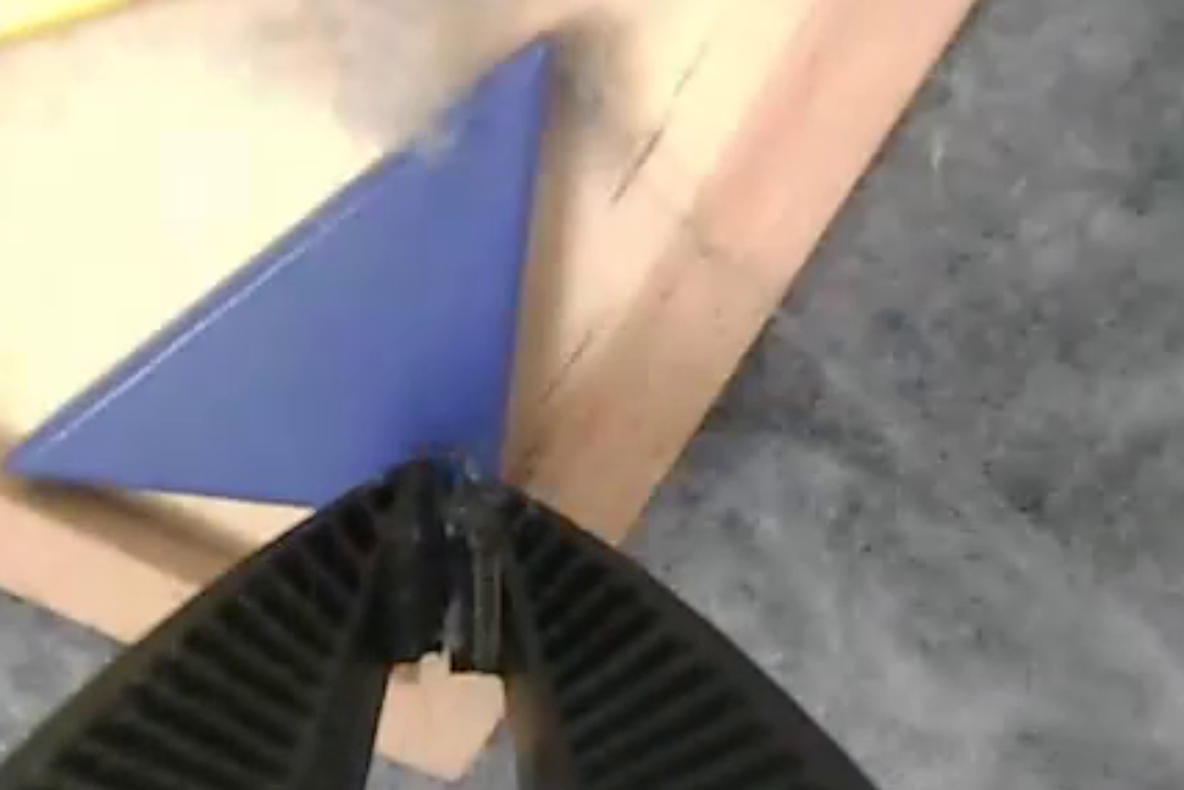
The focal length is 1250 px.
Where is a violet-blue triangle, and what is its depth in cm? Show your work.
Pixel: (336, 339)
Edges: (270, 247), (430, 453)
Size in pixels = √((430 - 270)² + (453 - 247)²) = 261 px
True size ≈ 2.7 cm
Depth = focal length × true size / size in pixels = 1250 × 2.7 / 261 = 12.9 cm
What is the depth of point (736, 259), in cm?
11.5
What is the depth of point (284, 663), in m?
0.097
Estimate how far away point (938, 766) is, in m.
0.144
